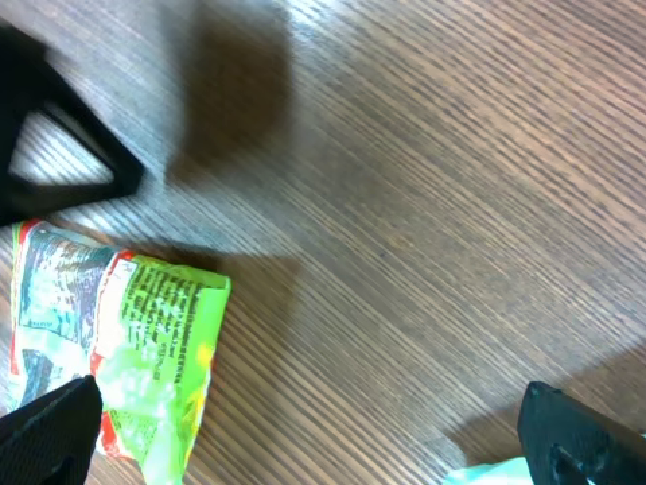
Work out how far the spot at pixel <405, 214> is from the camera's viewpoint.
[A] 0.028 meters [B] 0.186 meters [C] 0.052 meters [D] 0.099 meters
[B] 0.186 meters
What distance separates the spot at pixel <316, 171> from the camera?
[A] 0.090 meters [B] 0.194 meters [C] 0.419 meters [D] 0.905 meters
[B] 0.194 meters
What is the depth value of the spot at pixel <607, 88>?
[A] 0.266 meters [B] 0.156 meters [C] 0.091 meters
[B] 0.156 meters
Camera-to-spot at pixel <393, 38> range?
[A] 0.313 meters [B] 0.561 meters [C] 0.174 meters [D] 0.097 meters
[C] 0.174 meters
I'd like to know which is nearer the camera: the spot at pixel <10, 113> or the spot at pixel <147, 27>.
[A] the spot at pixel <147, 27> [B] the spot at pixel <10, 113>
[B] the spot at pixel <10, 113>
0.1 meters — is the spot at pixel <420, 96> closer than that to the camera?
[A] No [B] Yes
[A] No
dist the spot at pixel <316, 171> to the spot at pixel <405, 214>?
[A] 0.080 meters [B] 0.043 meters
[B] 0.043 meters
